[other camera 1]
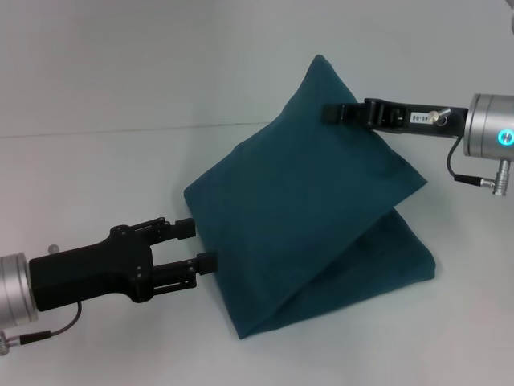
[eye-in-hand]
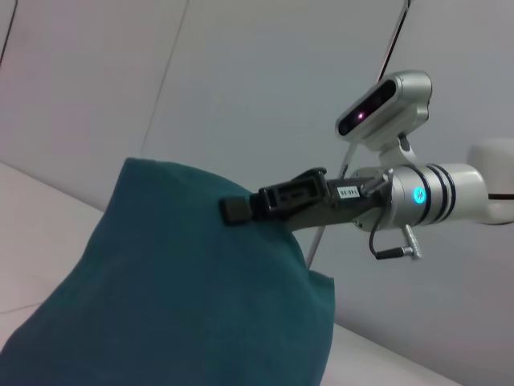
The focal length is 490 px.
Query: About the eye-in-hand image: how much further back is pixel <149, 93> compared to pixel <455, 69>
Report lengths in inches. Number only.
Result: 8.0
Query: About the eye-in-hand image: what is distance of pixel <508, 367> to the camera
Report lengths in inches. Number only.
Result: 28.5
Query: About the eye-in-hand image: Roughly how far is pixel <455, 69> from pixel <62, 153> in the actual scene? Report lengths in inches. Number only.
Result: 29.5
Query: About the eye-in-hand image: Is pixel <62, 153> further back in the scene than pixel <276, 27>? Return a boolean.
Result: True
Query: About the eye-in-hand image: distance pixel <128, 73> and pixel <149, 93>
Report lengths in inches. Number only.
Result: 2.4
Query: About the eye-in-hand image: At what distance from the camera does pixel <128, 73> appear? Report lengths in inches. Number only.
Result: 37.2
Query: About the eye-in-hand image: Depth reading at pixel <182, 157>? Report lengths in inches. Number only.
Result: 35.7
